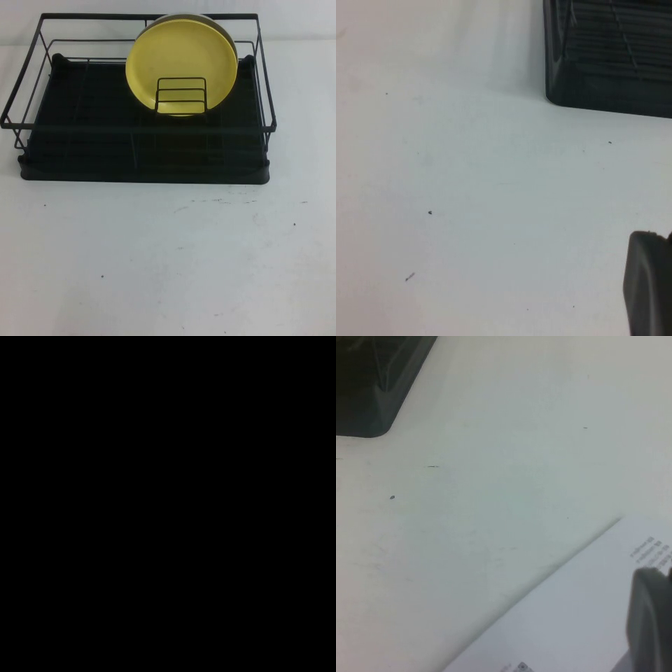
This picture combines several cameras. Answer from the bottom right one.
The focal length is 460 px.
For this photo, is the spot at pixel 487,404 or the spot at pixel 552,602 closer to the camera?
The spot at pixel 552,602.
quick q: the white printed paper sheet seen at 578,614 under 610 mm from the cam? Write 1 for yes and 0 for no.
1
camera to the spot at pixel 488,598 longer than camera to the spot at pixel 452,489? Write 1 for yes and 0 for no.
0
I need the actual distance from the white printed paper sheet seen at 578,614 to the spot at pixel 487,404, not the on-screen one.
253 mm.
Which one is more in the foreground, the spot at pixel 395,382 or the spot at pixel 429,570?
The spot at pixel 429,570.
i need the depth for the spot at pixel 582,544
303 mm.
